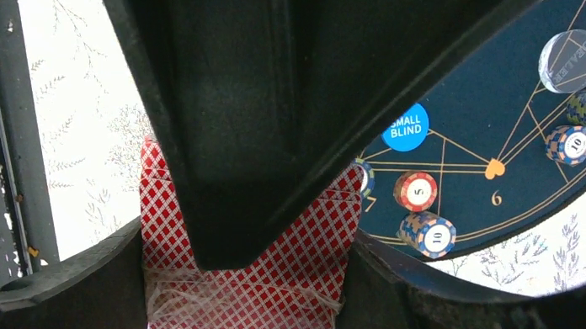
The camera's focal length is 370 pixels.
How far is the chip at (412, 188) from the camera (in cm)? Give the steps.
Actual span ≈ 4.3 cm
Endpoints: (398, 180), (434, 200)
Span in the image = √((434 − 398)² + (200 − 180)²) = 41 px
Depth = focal length × actual span / span in the image = 370 × 4.3 / 41 = 38.8 cm
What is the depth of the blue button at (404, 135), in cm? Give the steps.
Actual span ≈ 4.9 cm
Endpoints: (392, 148), (426, 114)
Span in the image = √((426 − 392)² + (148 − 114)²) = 48 px
Depth = focal length × actual span / span in the image = 370 × 4.9 / 48 = 37.8 cm
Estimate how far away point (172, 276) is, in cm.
11.5
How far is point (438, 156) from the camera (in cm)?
37.5
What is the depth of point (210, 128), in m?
0.07
